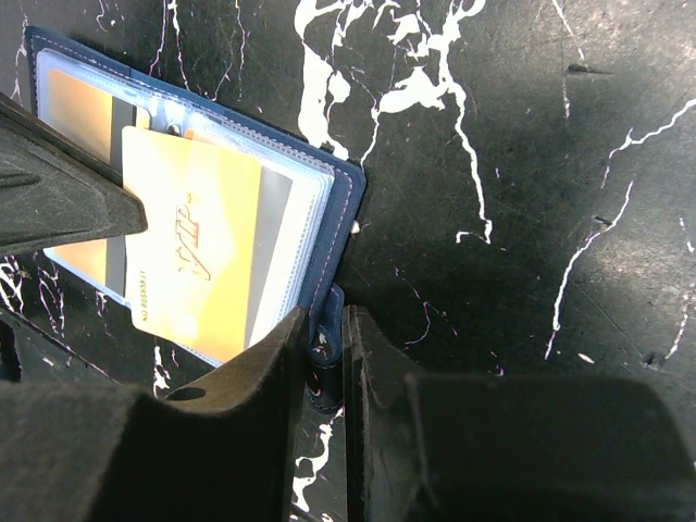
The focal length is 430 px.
Prompt: More than 39cm between the camera and the surface at <146, 199>?
Response: No

Prompt: Depth estimate for the gold-yellow plastic credit card located at <190, 256>, please. (Unit: centimetres) A rough figure will do.
Response: In camera coordinates, the gold-yellow plastic credit card located at <190, 256> has a depth of 16cm.

Prompt: Which of the surface at <200, 274> or the surface at <488, 350> is the shorter distance from the camera?
Response: From the camera's viewpoint, the closer of the surface at <200, 274> and the surface at <488, 350> is the surface at <488, 350>.

Prompt: Guess how far the surface at <368, 99> is from the lens. (Unit: centimetres) A rough figure will do.
Response: The distance between the lens and the surface at <368, 99> is 13cm.

